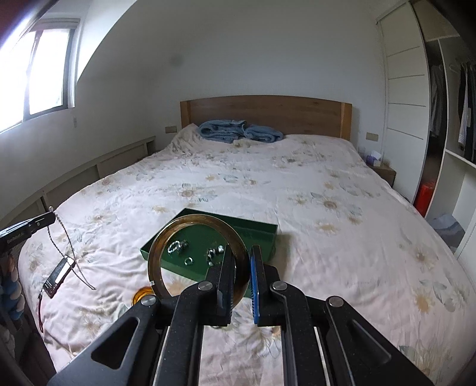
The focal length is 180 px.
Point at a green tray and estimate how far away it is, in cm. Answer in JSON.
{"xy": [202, 237], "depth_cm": 49.5}
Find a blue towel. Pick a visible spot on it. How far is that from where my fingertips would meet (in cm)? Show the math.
Where the fingertips would meet: at (243, 252), depth ≈ 12.9 cm
Blue towel: at (258, 133), depth ≈ 150.6 cm
Ahead = object depth − fingertip depth = 150.6 − 12.9 = 137.7 cm
Right of the fingertips ≈ 14.1 cm
Down from the fingertips ≈ -63.2 cm
Total distance = √(ahead² + right² + down²) = √(137.7² + 14.1² + (-63.2)²) = 152.2 cm
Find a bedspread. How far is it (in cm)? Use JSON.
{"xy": [349, 239], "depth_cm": 45.4}
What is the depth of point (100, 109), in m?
1.143
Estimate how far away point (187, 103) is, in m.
1.773
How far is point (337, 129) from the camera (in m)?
1.600
